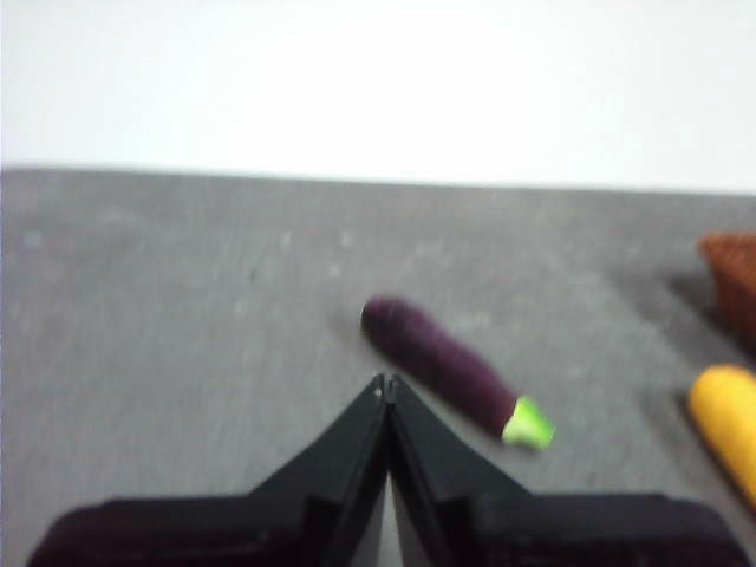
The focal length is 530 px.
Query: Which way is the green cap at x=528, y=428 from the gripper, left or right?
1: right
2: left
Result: 1
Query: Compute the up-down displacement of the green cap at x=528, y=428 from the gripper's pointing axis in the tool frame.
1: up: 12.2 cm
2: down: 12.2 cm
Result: 2
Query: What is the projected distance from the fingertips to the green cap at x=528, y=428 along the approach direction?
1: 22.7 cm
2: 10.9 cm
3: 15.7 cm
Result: 3
